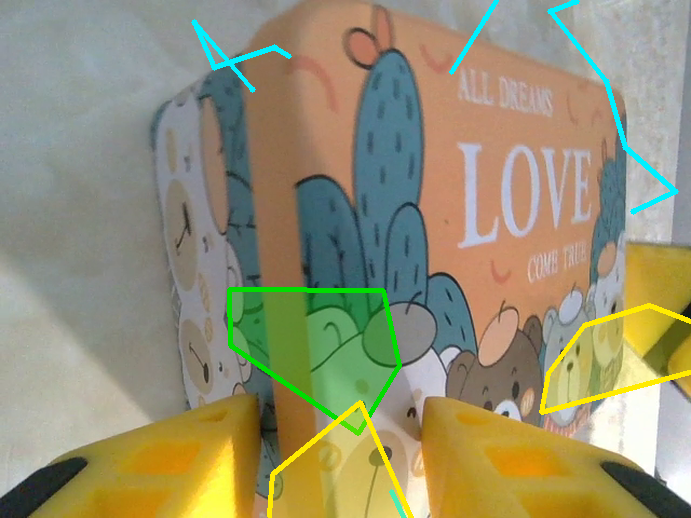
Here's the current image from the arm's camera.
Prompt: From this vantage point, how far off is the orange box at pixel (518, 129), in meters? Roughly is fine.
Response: ~0.11 m.

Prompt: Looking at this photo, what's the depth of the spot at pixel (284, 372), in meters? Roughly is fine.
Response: ~0.08 m.

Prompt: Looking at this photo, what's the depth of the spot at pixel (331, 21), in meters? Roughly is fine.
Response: ~0.07 m.

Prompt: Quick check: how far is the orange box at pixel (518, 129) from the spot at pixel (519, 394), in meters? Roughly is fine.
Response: ~0.08 m.

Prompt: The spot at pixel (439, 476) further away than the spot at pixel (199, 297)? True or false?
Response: False.

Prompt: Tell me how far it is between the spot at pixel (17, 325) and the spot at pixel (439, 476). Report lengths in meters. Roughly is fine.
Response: ~0.10 m.

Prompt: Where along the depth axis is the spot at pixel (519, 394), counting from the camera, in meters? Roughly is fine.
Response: ~0.12 m.

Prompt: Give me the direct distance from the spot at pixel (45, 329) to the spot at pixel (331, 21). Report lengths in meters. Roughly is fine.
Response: ~0.10 m.

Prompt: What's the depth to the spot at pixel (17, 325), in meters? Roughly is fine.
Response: ~0.10 m.

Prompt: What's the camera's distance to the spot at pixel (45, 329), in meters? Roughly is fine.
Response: ~0.11 m.

